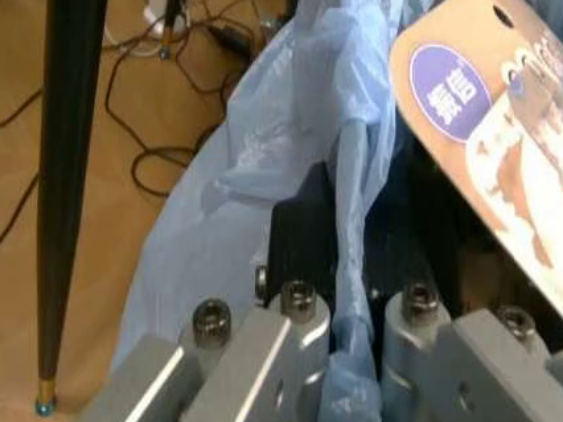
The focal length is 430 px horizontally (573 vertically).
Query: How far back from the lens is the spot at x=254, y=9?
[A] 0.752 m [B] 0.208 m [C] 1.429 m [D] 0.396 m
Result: C
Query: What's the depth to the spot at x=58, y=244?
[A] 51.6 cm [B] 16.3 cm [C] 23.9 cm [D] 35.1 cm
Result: A
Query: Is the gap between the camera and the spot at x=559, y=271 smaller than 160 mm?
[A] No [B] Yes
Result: B
